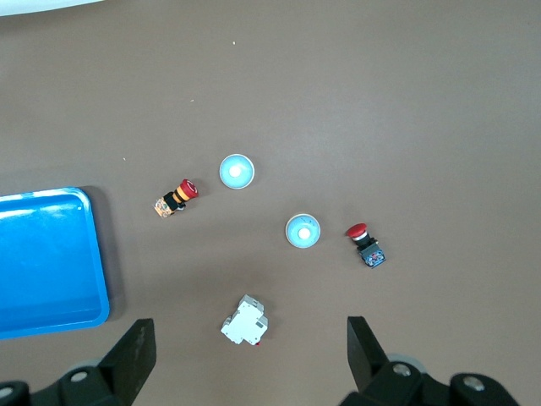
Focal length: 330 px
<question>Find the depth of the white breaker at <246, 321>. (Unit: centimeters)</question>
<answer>59.6 centimeters</answer>
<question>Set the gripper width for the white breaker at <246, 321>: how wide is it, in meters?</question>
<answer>0.067 meters</answer>
